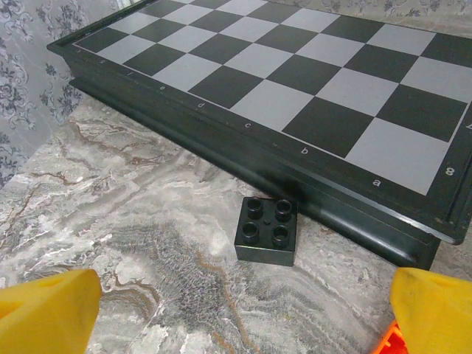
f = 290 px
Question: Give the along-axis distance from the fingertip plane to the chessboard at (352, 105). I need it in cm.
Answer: 11.3 cm forward.

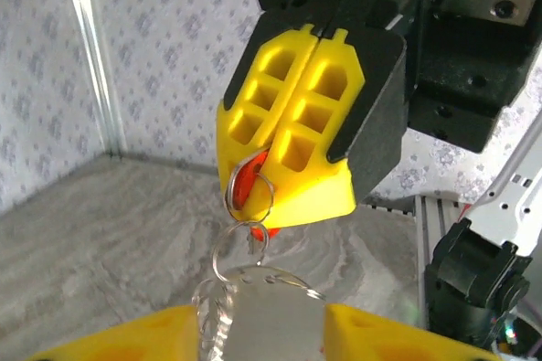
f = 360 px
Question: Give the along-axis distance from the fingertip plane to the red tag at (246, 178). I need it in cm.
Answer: 3.6 cm forward.

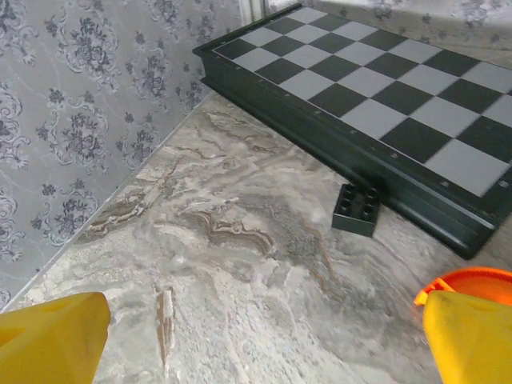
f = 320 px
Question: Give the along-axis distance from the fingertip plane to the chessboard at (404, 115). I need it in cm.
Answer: 19.7 cm forward.

